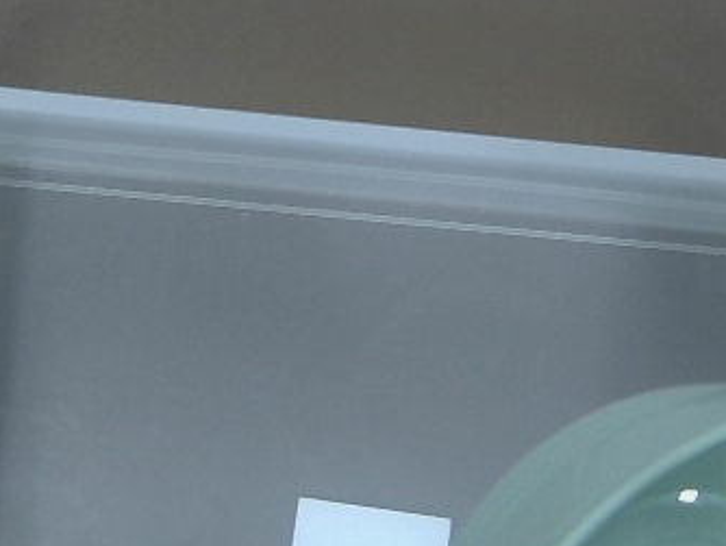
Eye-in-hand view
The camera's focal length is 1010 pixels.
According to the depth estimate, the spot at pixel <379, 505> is 30.2 centimeters from the camera.
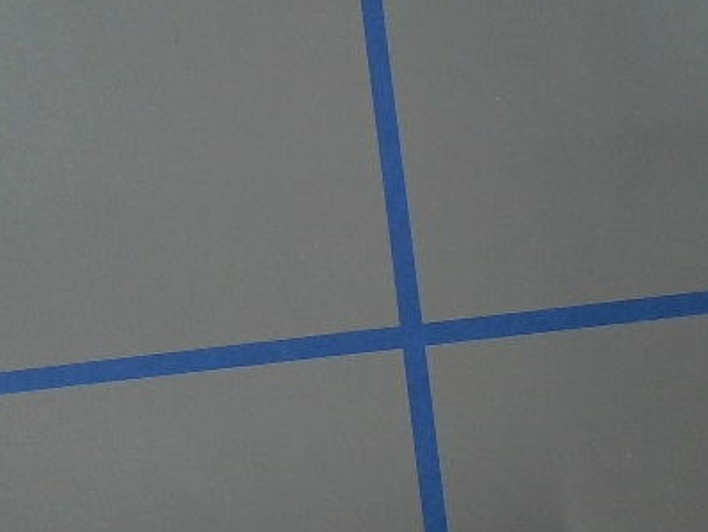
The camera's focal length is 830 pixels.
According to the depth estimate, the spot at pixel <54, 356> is 37.4 centimeters from the camera.
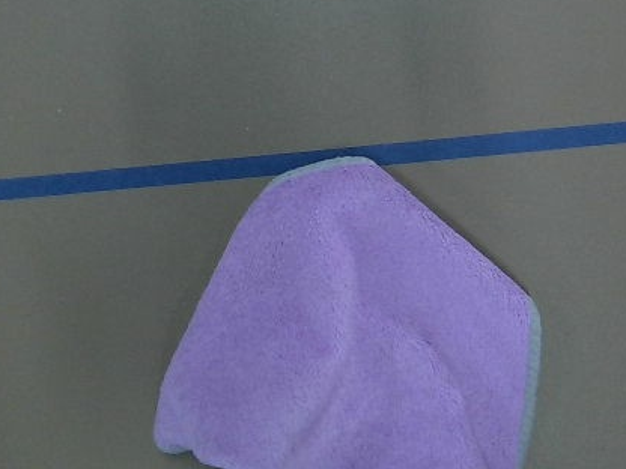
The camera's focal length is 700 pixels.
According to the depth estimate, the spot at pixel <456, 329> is 32.2 centimeters from the camera.
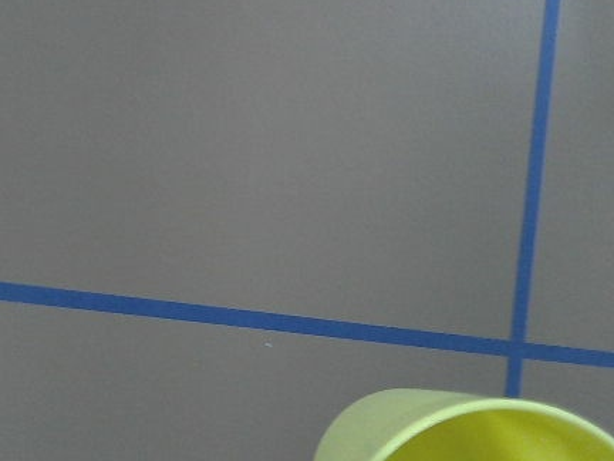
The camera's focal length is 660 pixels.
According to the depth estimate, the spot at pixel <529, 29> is 44.6 centimeters from the camera.
